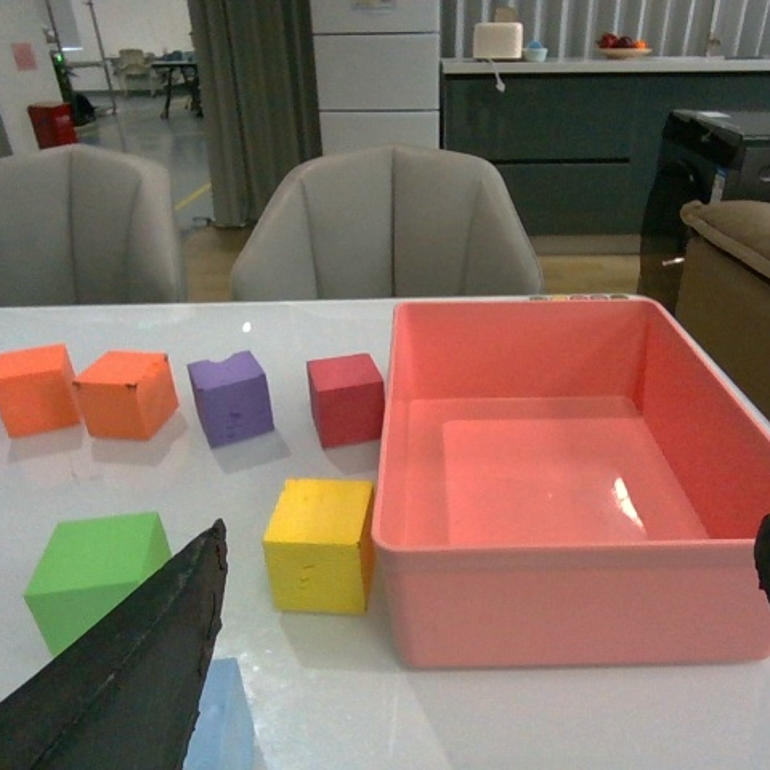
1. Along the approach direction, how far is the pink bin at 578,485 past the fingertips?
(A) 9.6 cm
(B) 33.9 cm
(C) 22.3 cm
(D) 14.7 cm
(B) 33.9 cm
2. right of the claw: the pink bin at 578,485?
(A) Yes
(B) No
(A) Yes
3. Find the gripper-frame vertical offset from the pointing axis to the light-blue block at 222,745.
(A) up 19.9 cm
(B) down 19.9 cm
(B) down 19.9 cm
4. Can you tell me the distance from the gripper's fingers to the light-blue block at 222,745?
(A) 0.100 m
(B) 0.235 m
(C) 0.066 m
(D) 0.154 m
(B) 0.235 m
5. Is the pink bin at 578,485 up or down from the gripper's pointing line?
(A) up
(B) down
(B) down
